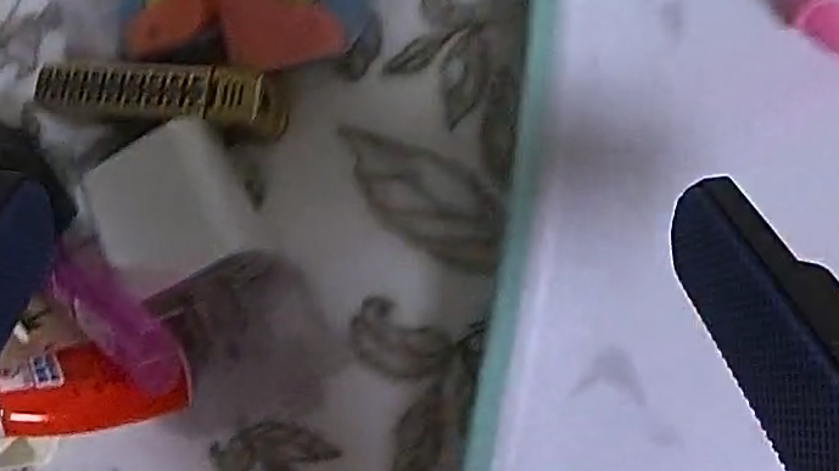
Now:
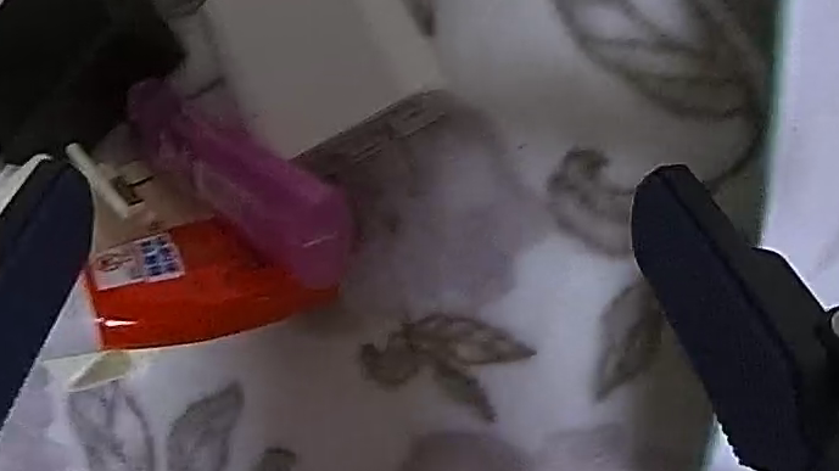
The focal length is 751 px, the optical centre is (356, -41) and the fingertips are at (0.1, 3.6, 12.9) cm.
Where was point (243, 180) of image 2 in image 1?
[107, 316]
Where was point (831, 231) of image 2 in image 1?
[581, 366]
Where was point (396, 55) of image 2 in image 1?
[220, 224]
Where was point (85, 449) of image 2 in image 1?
out of view
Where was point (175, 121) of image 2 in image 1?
[61, 267]
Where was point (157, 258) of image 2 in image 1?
[45, 370]
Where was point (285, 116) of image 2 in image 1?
[141, 266]
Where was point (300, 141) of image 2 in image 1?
[150, 287]
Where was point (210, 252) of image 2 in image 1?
[86, 369]
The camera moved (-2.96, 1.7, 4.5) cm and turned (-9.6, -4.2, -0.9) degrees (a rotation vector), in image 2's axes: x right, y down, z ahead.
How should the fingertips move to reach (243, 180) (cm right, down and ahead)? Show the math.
Same point in image 1: (107, 316)
Lens distortion: too large to triangulate
Estimated depth ≈ 13.2 cm
Right of the camera = (x − centre x) × depth ÷ focal length = (243 − 356) × 13.2 ÷ 751 = -2.0 cm
Down from the camera = (y − centre y) × depth ÷ focal length = (180 − (-41)) × 13.2 ÷ 751 = 3.9 cm
Offset = (right, down, depth) − fingertips = (-2.0, 3.9, 13.2) − (0.1, 3.6, 12.9) = (-2.1, 0.3, 0.3) cm
Between the fingers? maybe
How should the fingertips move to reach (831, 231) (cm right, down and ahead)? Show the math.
Same point in image 1: (581, 366)
Lens distortion: too large to triangulate
Estimated depth ≈ 12.2 cm
Right of the camera ≈ 9.6 cm
Down from the camera ≈ 5.5 cm
Offset = (right, down, depth) − fingertips = (9.6, 5.5, 12.2) − (0.1, 3.6, 12.9) = (9.5, 1.9, -0.7) cm
Between the fingers? no
